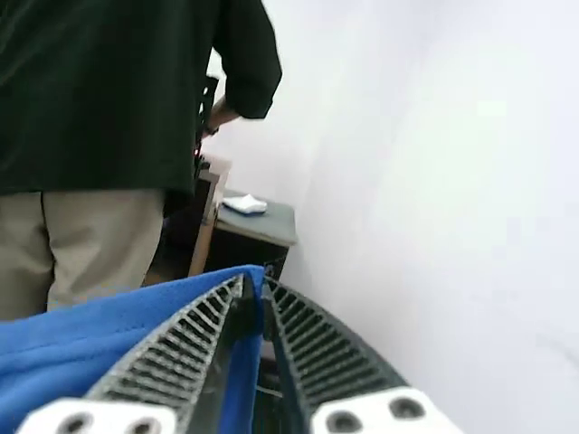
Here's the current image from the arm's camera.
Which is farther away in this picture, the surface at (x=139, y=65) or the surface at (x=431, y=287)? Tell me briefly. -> The surface at (x=431, y=287) is deeper.
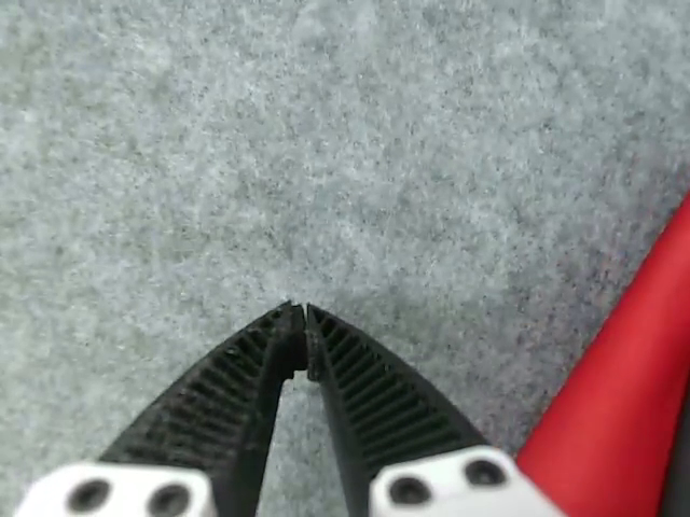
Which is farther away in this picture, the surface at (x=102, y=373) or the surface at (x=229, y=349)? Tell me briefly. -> The surface at (x=102, y=373) is deeper.
